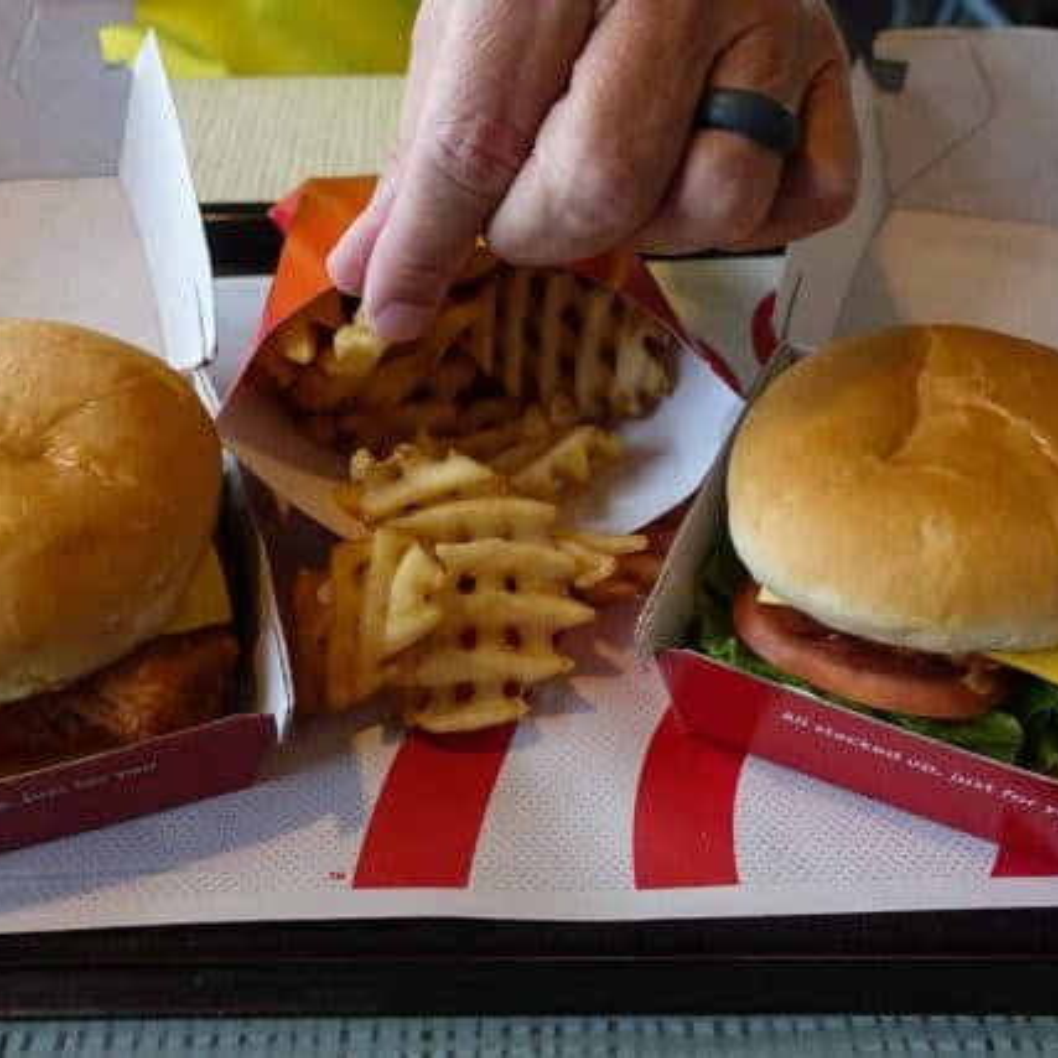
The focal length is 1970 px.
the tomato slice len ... 6.1 centimetres.
